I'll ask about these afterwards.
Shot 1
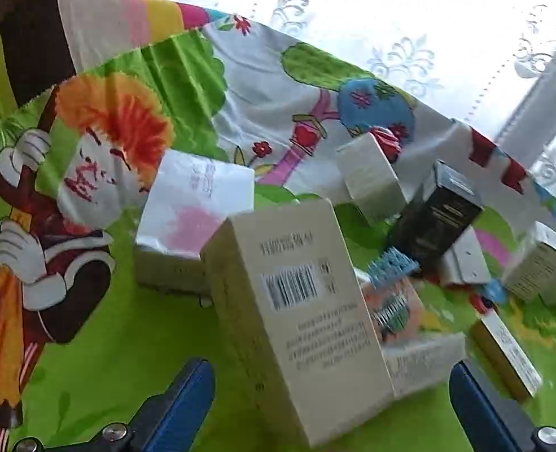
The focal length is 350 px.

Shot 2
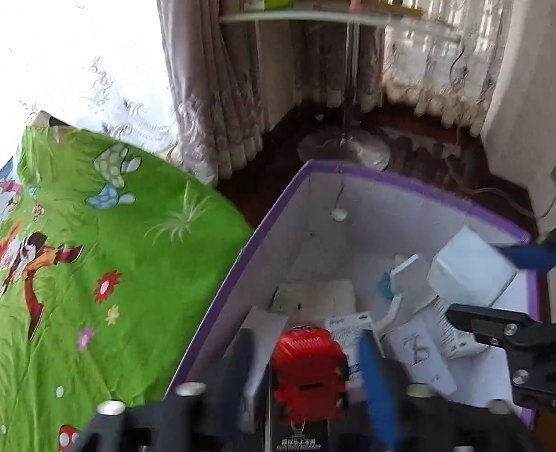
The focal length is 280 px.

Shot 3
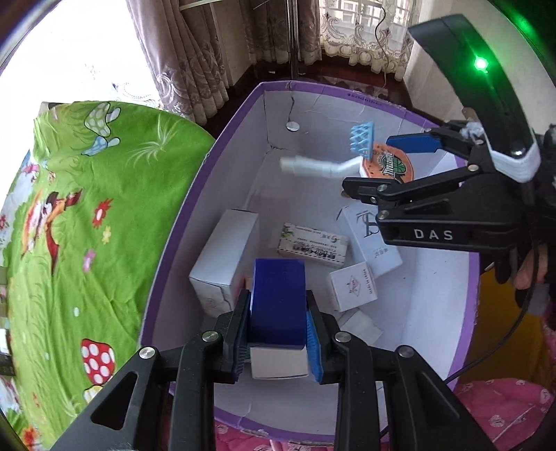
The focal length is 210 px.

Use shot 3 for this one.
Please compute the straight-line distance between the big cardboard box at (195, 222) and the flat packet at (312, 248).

Around 4.9 inches

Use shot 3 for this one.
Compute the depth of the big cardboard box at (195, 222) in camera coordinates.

Around 6.5 inches

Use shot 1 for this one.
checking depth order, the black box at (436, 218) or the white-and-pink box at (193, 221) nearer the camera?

The white-and-pink box

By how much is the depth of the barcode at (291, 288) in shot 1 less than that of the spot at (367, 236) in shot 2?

7.5 inches

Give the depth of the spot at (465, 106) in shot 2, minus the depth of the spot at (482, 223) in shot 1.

30.8 inches

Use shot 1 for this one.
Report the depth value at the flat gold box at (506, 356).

Around 8.0 inches

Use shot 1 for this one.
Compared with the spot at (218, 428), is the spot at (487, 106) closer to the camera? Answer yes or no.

No

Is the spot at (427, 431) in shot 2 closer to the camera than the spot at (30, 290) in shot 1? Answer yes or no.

Yes

